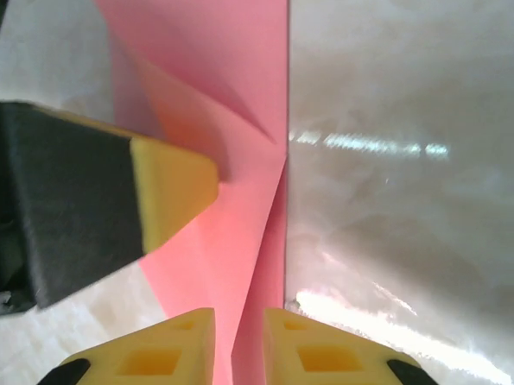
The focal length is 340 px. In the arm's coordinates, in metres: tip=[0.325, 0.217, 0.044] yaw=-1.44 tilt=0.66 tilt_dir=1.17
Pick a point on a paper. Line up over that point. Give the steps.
Paper: pixel (204, 47)
Spot straight below the gripper: (297, 279)
Offset right in the image ≈ -0.039 m
Offset up in the image ≈ 0.088 m
Image right, in the arm's axes = (cos(yaw), sin(yaw)) = (cos(-1.44), sin(-1.44)) = (0.130, -0.991)
Image up, in the arm's axes = (-sin(yaw), cos(yaw)) = (0.991, 0.130)
Move = offset right × image right + offset up × image up = -0.039 × (0.130, -0.991) + 0.088 × (0.991, 0.130) = (0.082, 0.050) m
Target = tip + move = (0.325, 0.217) + (0.082, 0.050) = (0.407, 0.267) m
Distance to move = √(0.082² + 0.050²) = 0.096 m
Lined up before the move (within 0.02 m)? 0.096 ≥ 0.02, so no
